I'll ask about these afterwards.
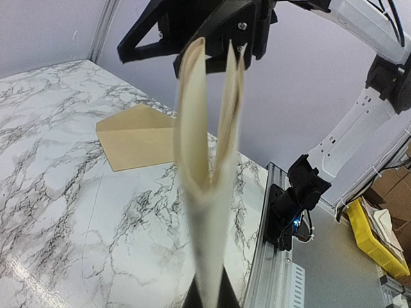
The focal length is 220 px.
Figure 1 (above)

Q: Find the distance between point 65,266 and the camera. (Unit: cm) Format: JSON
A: {"answer_cm": 19.8}
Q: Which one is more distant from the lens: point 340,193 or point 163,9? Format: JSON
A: {"answer": "point 340,193"}
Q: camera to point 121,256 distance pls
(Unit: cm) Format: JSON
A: {"answer_cm": 24.7}
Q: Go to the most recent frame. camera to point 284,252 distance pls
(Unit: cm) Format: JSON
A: {"answer_cm": 39.1}
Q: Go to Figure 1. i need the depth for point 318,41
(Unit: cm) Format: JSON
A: {"answer_cm": 47.0}
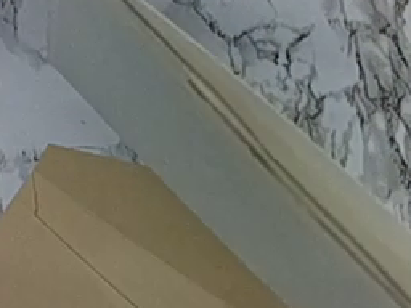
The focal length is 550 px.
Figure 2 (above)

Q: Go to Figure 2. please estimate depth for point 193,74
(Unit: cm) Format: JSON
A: {"answer_cm": 15.6}
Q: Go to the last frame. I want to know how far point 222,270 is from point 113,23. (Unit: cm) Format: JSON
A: {"answer_cm": 13.9}
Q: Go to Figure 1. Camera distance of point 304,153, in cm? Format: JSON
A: {"answer_cm": 61.9}
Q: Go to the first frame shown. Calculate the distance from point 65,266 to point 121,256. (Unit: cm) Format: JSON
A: {"answer_cm": 7.5}
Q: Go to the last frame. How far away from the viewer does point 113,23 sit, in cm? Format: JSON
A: {"answer_cm": 17.3}
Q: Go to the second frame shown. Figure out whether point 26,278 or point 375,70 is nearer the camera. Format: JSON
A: {"answer": "point 26,278"}
